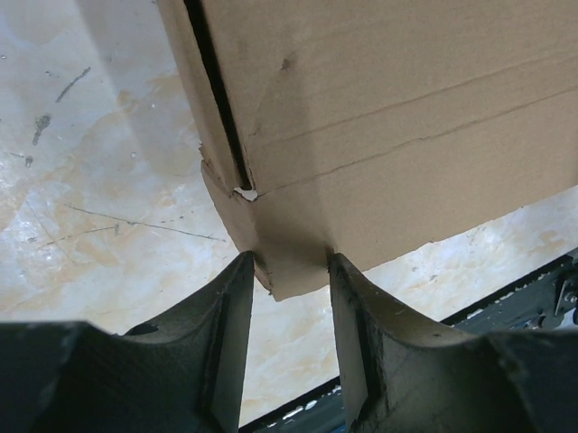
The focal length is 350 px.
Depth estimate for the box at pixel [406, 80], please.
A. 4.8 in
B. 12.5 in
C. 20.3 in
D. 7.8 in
A
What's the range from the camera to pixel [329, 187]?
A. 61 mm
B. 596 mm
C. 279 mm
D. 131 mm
D
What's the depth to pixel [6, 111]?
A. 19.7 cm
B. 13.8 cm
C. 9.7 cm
B
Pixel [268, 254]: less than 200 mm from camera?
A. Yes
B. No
A
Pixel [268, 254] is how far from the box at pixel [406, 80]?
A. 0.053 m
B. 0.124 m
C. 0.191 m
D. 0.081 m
D
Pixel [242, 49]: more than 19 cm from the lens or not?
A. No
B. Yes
A
